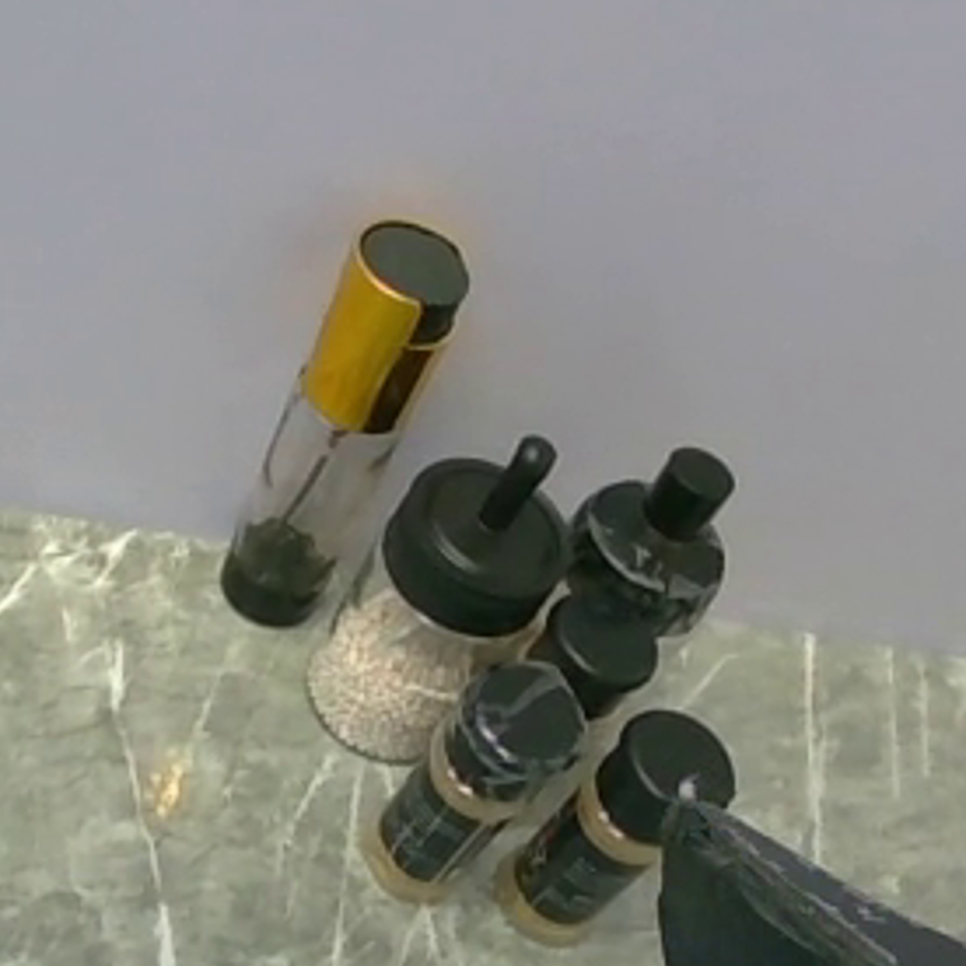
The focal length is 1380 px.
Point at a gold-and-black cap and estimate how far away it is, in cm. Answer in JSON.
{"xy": [404, 285], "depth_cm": 42.9}
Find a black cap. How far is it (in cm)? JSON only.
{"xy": [474, 533], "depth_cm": 46.5}
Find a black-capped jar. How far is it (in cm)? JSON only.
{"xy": [666, 761], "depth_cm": 43.9}
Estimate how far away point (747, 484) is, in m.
0.568
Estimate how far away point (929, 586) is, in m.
0.632
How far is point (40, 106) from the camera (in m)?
0.414
